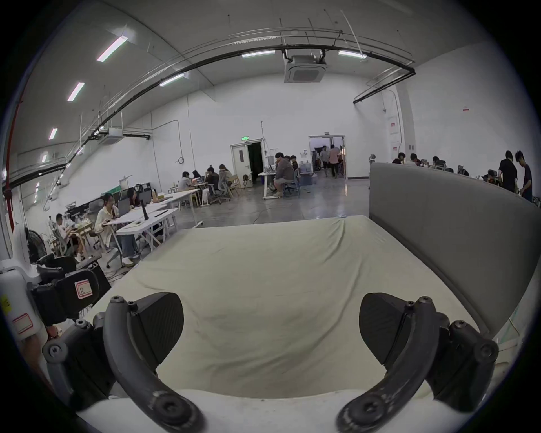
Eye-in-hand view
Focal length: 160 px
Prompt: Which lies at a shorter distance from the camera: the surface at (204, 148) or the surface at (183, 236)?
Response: the surface at (183, 236)

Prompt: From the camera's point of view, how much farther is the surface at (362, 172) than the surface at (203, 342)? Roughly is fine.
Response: ~617 cm

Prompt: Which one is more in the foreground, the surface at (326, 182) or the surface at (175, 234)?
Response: the surface at (175, 234)

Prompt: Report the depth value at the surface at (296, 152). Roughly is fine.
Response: ~659 cm

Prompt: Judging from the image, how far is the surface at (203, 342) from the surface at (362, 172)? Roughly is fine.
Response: ~812 cm

